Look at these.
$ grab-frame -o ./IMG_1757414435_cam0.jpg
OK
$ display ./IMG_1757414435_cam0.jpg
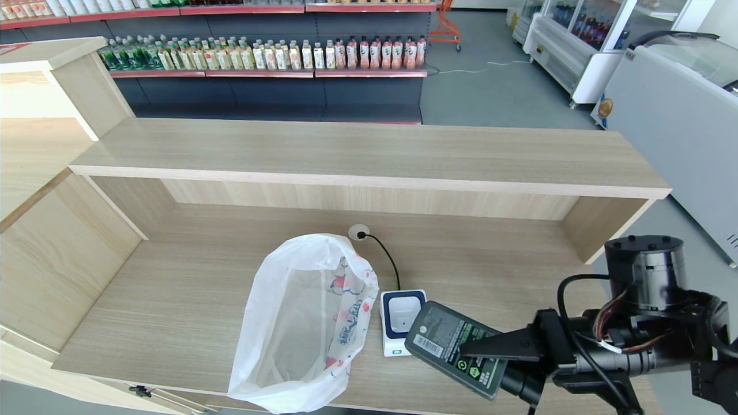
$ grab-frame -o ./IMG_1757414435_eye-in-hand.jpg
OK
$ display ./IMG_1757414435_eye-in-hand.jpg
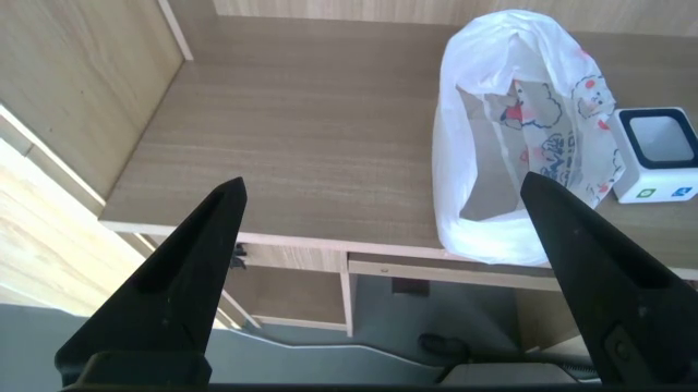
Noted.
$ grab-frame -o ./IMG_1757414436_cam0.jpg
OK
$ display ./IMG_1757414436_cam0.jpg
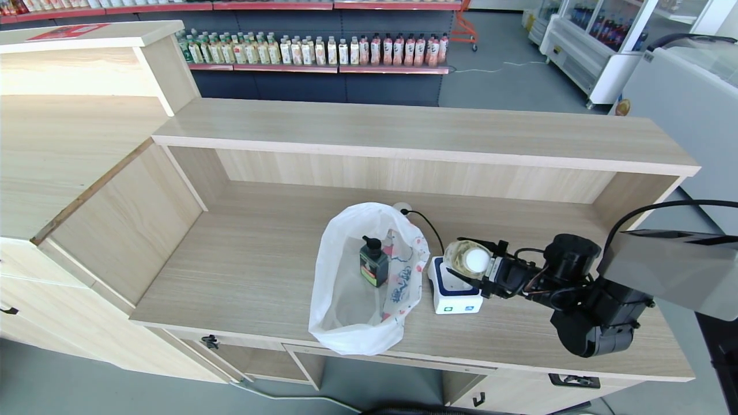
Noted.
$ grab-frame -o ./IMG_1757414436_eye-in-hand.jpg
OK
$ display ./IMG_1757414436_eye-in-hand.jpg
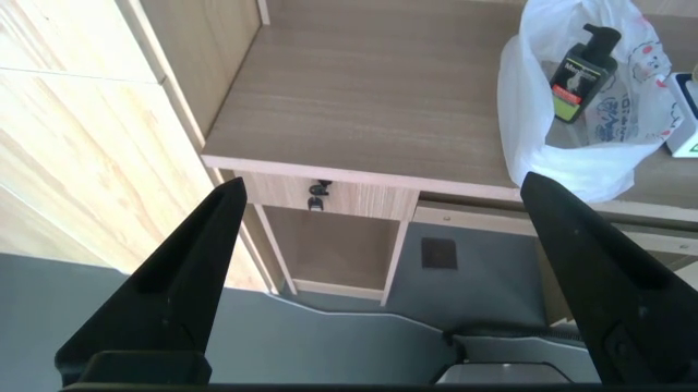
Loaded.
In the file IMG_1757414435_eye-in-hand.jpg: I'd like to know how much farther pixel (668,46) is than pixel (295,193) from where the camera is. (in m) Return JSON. {"result_m": 0.167}
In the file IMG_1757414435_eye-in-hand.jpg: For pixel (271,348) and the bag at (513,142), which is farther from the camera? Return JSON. {"result": "pixel (271,348)"}
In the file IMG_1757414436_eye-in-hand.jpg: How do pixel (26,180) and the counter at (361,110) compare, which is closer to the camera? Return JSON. {"result": "counter at (361,110)"}
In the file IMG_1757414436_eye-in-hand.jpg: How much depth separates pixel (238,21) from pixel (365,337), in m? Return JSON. {"result_m": 0.474}
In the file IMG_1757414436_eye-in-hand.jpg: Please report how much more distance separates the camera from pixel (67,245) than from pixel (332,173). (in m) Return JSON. {"result_m": 0.482}
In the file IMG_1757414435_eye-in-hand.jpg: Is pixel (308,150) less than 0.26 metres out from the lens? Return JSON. {"result": false}
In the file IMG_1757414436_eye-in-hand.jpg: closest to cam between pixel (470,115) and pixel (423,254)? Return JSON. {"result": "pixel (470,115)"}
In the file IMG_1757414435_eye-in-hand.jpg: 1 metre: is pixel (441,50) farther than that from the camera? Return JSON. {"result": false}
